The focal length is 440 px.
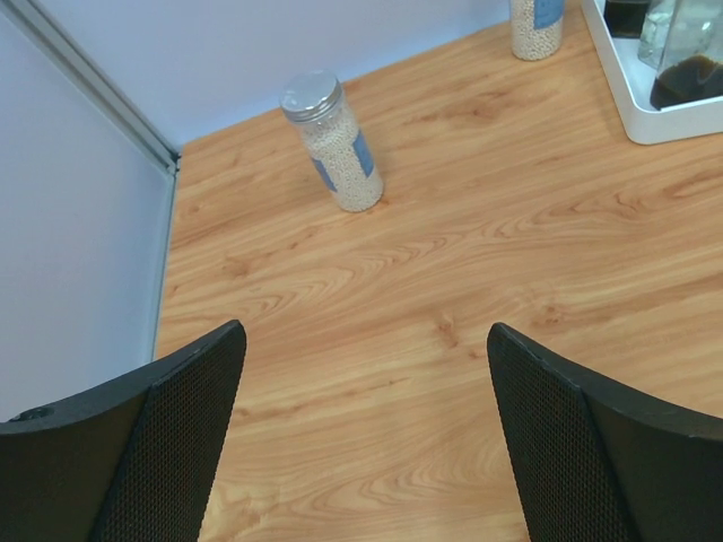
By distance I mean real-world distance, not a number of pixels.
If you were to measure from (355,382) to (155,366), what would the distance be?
0.314 m

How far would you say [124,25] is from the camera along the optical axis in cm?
54.9

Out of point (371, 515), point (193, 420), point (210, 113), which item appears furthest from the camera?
point (210, 113)

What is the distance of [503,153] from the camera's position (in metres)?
0.484

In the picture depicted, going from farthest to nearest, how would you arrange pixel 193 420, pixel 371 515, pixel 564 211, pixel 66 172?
1. pixel 66 172
2. pixel 564 211
3. pixel 371 515
4. pixel 193 420

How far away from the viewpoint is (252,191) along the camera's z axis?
22.91 inches

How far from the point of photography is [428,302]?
422 mm

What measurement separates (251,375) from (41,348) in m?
0.206

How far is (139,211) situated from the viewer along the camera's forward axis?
2.049ft

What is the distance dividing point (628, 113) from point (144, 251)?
61.0 cm

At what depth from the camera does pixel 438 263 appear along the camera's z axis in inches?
17.31

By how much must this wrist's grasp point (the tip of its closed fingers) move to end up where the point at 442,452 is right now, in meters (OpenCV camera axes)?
(0.060, 0.122, 0.203)

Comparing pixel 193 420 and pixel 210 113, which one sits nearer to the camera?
pixel 193 420

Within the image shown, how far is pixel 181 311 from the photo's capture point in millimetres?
516

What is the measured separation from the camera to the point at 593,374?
9.9 centimetres

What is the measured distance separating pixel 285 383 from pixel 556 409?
0.361m

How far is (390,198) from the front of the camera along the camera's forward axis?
50.2 cm

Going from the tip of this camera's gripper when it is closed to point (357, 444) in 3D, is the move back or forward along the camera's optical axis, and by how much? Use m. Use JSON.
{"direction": "forward", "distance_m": 0.227}

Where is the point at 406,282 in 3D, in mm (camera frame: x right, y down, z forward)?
(37, 8, 440)

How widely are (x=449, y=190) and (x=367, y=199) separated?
90 mm

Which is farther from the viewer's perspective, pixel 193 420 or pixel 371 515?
pixel 371 515

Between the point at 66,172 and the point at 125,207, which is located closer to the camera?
the point at 66,172

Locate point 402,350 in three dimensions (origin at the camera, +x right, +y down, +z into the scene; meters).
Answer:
(0.031, 0.070, 0.405)

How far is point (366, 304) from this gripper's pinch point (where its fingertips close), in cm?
29.3

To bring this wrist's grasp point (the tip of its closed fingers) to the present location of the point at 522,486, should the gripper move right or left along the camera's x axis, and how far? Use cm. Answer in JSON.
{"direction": "right", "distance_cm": 4.2}

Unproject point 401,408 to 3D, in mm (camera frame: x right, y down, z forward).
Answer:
(28, 115, 380)

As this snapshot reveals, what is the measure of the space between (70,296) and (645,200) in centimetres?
59.4
